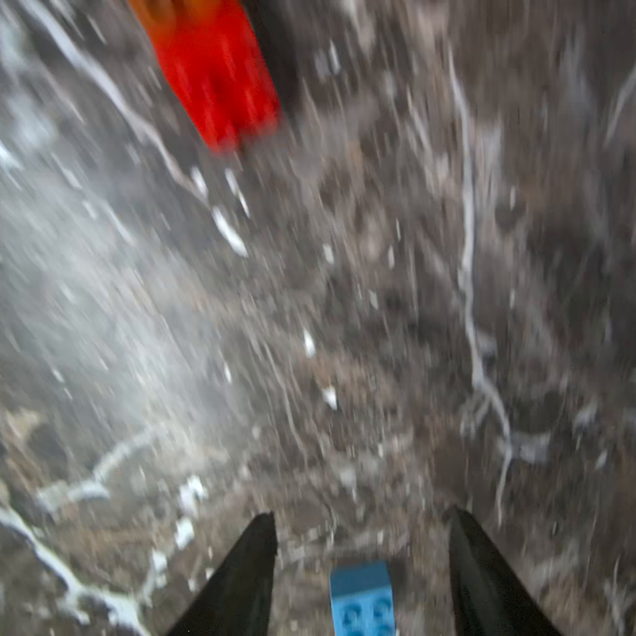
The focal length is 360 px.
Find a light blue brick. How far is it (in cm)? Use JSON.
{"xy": [359, 586], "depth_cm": 18.8}
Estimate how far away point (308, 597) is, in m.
0.202
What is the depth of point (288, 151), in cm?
15.5
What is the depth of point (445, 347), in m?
0.183
